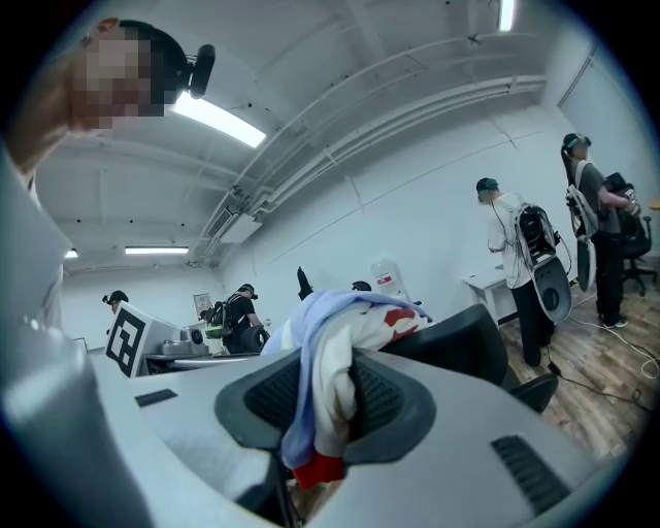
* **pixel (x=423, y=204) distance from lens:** 158.5 cm
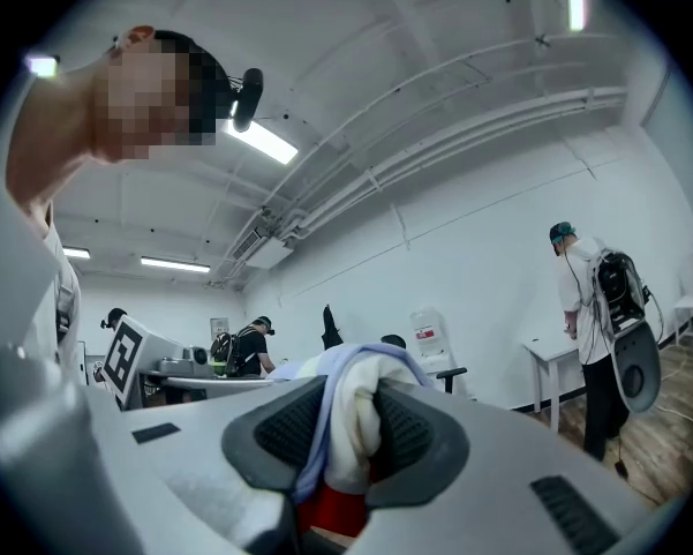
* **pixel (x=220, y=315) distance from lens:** 344.0 cm
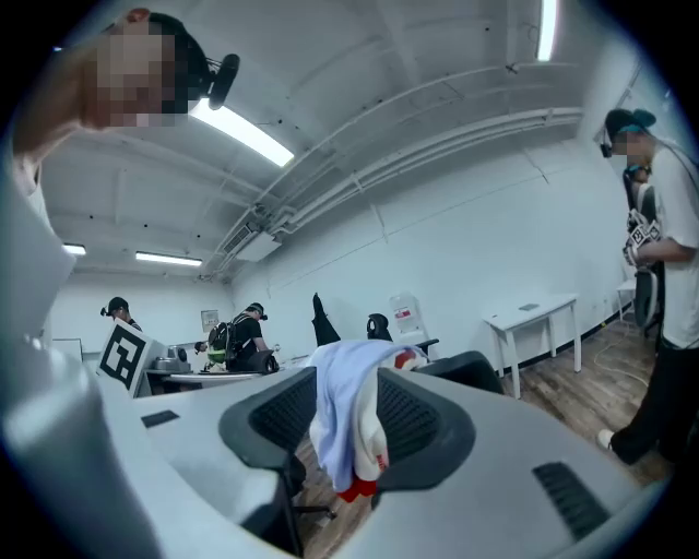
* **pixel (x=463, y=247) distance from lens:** 159.8 cm
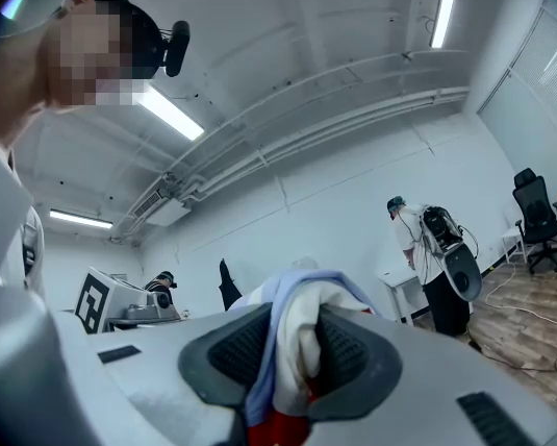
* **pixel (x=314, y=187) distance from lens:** 208.5 cm
